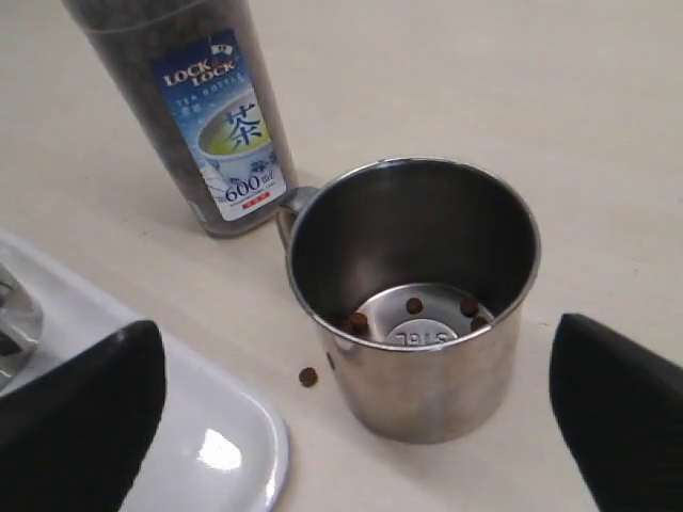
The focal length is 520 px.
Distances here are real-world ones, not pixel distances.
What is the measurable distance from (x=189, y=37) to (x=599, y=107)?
246mm

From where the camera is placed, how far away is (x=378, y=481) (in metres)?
0.198

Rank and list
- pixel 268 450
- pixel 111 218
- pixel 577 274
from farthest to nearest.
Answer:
pixel 111 218 > pixel 577 274 > pixel 268 450

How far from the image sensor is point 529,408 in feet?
0.678

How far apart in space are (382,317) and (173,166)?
12.5cm

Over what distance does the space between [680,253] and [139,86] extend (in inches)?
9.85

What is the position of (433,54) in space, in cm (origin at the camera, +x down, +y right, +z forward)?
(-13.6, 7.0, 39.9)

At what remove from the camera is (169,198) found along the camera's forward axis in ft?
1.089

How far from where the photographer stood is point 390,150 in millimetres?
329

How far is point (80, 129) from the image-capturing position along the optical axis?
40.7 centimetres

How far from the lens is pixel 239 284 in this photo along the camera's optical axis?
275 mm

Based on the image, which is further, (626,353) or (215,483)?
(215,483)

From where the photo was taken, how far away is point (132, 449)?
105 mm

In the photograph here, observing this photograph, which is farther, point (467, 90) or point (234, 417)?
point (467, 90)

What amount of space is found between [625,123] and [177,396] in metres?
0.285

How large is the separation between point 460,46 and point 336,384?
0.285m

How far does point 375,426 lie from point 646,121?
9.45 inches

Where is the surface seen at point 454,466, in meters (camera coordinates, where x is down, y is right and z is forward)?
(0.086, 0.042, 0.197)

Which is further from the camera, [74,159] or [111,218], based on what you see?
[74,159]

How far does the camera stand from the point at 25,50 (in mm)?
523

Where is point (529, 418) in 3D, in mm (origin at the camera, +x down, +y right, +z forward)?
(71, 73, 204)

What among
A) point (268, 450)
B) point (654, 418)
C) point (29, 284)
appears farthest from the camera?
point (29, 284)

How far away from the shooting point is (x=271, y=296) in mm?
266
